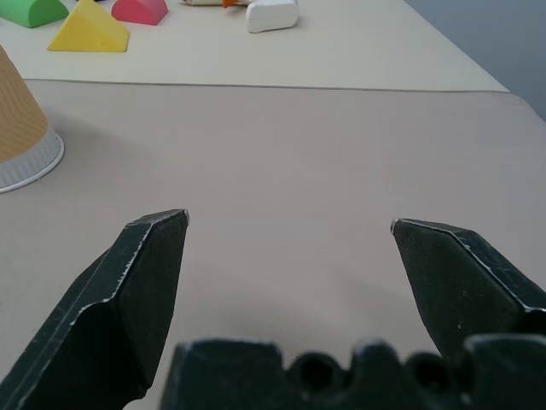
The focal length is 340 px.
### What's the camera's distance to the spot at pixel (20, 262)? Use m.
Roughly 0.17 m.

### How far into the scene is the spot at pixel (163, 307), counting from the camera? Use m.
Roughly 0.08 m.

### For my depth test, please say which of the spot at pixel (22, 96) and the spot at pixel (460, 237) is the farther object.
The spot at pixel (22, 96).

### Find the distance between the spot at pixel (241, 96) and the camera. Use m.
Roughly 0.31 m.

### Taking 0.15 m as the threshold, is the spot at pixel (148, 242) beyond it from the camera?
No.

